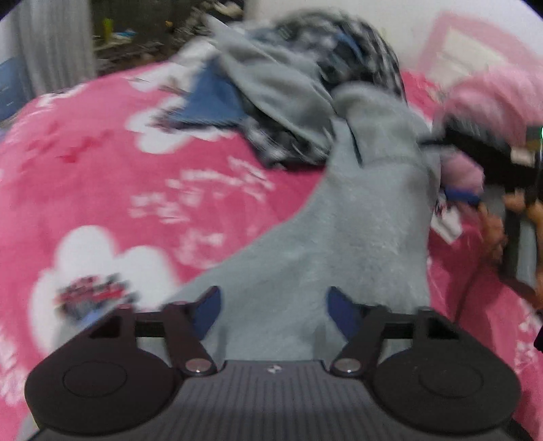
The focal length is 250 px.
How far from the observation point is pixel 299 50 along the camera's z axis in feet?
1.340

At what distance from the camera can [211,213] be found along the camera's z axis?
0.956 ft

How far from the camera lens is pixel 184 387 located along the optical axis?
0.165ft

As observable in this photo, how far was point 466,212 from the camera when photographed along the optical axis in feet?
1.159

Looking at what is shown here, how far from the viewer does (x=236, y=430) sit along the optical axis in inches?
1.52

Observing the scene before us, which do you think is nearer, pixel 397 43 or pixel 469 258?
pixel 469 258

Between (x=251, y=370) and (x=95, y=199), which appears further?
(x=95, y=199)

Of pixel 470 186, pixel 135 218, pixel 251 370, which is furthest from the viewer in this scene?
pixel 470 186

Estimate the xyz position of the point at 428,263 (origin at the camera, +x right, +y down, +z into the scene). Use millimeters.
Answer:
(201, 38, 285)

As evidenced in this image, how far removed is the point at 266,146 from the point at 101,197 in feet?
0.818

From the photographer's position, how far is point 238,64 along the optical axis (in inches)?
16.08

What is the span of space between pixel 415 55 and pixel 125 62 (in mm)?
2429

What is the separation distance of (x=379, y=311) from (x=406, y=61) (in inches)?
66.75

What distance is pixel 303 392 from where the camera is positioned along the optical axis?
50 mm

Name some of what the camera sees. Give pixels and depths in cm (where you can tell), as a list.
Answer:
- pink floral blanket (102, 176): 30.8 cm
- grey sweatshirt (343, 237)

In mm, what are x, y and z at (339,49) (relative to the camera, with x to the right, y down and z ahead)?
(137, -381, 413)

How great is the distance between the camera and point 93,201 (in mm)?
279
